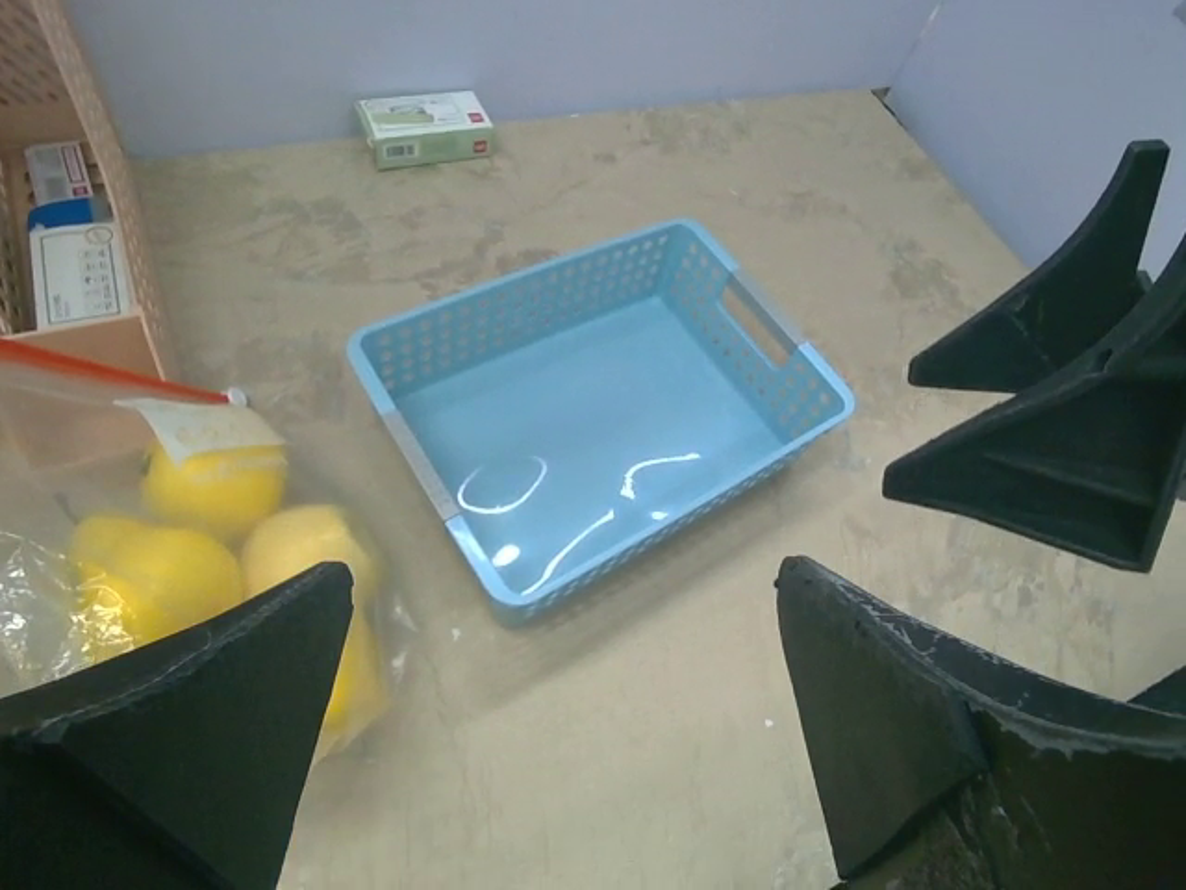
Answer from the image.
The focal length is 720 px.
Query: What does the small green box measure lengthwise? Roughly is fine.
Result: 11 centimeters
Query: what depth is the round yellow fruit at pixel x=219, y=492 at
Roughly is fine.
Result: 38 centimeters
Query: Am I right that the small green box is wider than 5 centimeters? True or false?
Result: True
